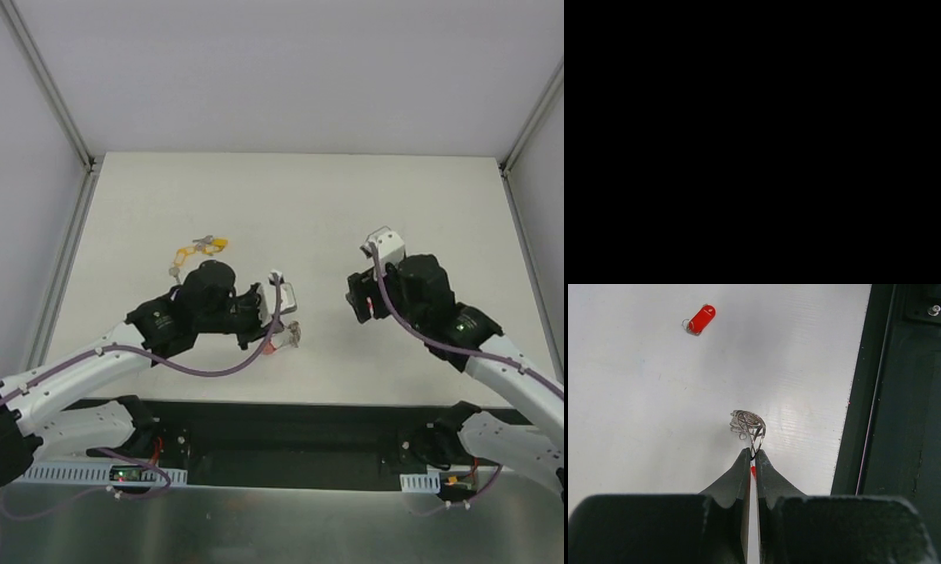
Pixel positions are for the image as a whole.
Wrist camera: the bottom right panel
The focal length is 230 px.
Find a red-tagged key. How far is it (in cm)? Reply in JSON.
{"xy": [699, 319], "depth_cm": 33.0}
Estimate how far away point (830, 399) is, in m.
0.310
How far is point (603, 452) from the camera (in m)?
0.317
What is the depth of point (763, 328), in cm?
33.0
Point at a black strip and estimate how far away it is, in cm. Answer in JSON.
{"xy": [894, 400], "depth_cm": 30.3}
